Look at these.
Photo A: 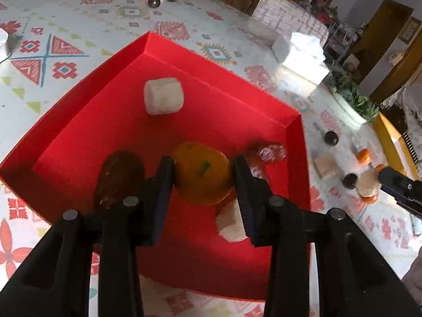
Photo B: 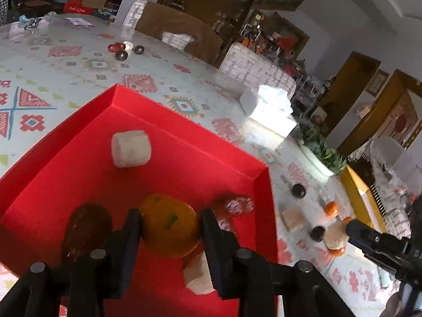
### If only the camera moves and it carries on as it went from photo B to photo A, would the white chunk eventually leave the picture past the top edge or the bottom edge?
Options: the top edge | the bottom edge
the top edge

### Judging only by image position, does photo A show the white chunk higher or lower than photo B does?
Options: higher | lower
higher

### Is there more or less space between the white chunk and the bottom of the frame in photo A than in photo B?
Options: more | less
more

